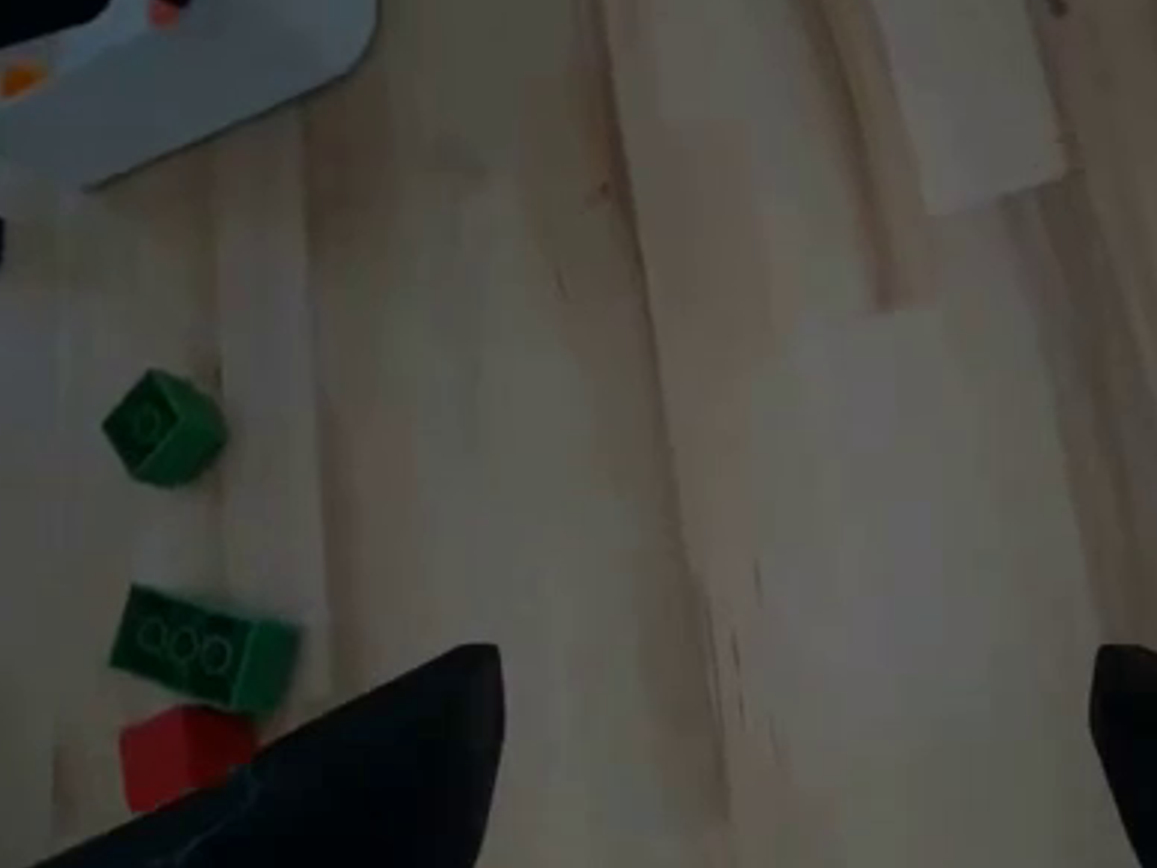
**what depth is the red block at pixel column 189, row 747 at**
~0.319 m

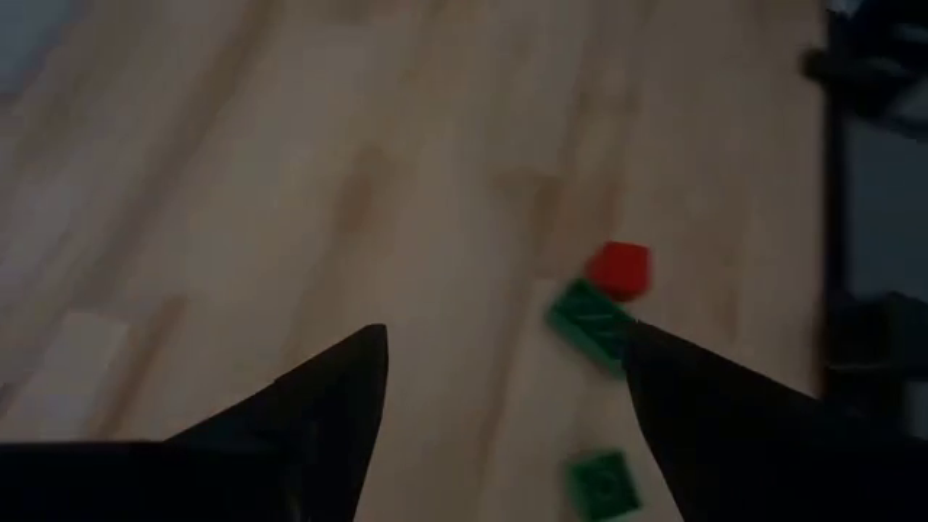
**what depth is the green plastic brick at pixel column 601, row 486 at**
~0.257 m

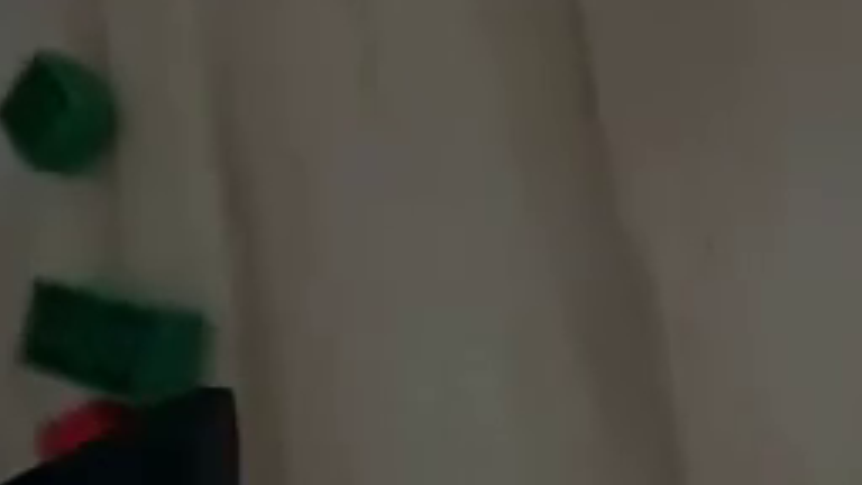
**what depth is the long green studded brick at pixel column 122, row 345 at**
~0.351 m

